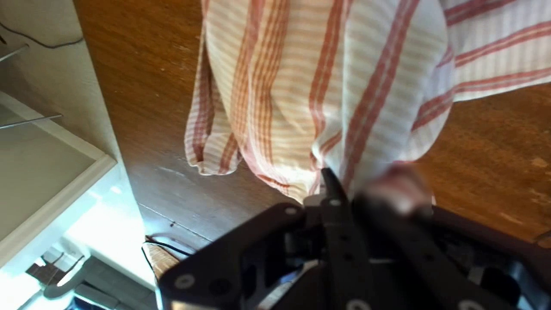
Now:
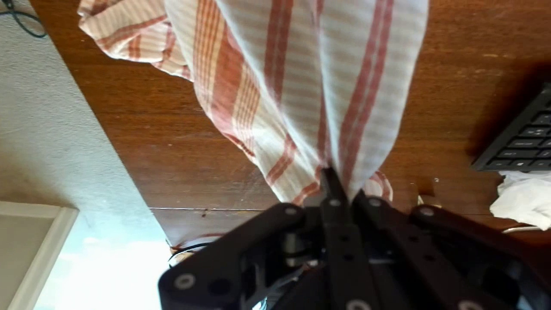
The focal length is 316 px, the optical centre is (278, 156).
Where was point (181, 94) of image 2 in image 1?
[168, 145]
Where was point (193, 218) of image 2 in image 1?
[164, 223]
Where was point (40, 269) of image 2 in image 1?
[66, 197]
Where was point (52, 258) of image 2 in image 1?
[80, 192]
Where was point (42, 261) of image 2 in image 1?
[71, 191]
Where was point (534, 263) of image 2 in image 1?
on the gripper
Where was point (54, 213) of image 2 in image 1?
[97, 156]
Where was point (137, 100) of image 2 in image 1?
[141, 136]
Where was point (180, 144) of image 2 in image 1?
[163, 172]
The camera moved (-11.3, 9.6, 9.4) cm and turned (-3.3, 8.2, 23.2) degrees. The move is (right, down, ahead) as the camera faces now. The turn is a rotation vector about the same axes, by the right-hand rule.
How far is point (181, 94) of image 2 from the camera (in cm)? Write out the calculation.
In image 1: (168, 145)
Lens distortion: small
Corrected for the turn = (168, 145) rotated by (3.3, -8.2, -23.2) degrees = (117, 182)
Parallax in y = 182 − 94 = 88 px
Pixels from centre = 182 − 156 = 26 px
Depth = (focal length × move down − pixels from centre × move ahead) / parallax = (316 × 9.6 − 26 × 9.4) / 88 = (3033.6 − 244.4) / 88 = 2789.2 / 88 = 31.7 cm
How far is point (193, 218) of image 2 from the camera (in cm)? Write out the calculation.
In image 1: (164, 223)
Lens distortion: small
Corrected for the turn = (164, 223) rotated by (3.3, -8.2, -23.2) degrees = (148, 258)
Parallax in x = 148 − 193 = -45 px
Pixels from centre = 148 − 278 = -130 px
Depth = (focal length × move right − pixels from centre × move ahead) / parallax = (316 × (-11.3) − (-130) × 9.4) / (-45) = (-3570.8 − (-1222)) / (-45) = -2348.8 / (-45) = 52.2 cm
